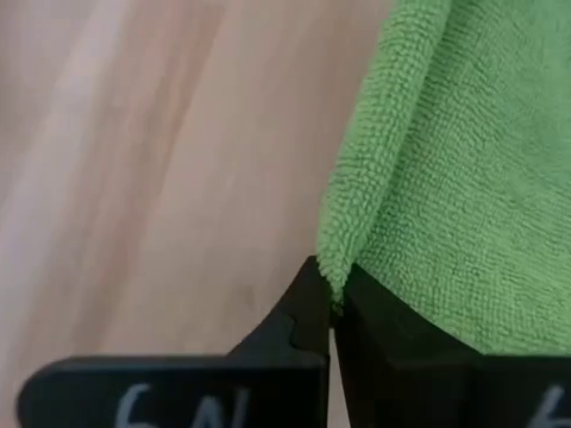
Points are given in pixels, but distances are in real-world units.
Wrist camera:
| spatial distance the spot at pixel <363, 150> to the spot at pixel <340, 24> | 2.3 inches |
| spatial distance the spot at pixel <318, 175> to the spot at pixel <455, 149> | 1.8 inches |
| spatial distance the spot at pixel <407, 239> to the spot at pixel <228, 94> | 3.0 inches |
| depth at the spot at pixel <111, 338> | 4.6 inches |
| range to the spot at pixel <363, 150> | 4.2 inches |
